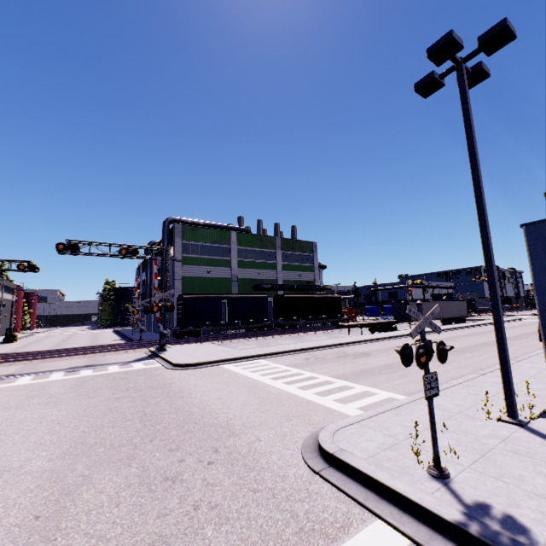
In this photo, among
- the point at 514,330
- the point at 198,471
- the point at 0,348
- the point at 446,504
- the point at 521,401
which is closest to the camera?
the point at 446,504

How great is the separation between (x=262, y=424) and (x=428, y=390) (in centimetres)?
481

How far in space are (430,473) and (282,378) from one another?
874cm

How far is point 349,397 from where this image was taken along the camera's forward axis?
387 inches

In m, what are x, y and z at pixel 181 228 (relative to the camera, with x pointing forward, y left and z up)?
(36.56, 12.28, 6.00)

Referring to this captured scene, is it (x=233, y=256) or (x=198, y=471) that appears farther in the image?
(x=233, y=256)

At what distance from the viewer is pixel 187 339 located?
3059cm

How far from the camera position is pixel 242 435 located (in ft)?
23.3

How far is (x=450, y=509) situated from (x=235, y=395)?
7.92m

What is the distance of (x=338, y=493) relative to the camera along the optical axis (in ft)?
15.5

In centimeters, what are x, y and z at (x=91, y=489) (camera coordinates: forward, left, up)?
(513, 341, -406)

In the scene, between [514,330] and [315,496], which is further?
[514,330]

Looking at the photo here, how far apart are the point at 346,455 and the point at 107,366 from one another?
17.8 meters

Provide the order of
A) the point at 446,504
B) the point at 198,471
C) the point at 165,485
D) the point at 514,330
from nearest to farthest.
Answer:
the point at 446,504 < the point at 165,485 < the point at 198,471 < the point at 514,330

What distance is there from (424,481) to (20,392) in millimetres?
16069

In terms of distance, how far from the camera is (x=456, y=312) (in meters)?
42.5

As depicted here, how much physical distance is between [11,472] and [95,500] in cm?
264

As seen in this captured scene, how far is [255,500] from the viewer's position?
465cm

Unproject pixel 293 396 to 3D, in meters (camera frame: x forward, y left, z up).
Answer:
(10.18, -0.78, -4.60)

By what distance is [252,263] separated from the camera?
4206cm

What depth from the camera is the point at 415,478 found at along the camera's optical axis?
465 cm

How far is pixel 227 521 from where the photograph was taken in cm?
420

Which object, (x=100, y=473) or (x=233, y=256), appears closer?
(x=100, y=473)
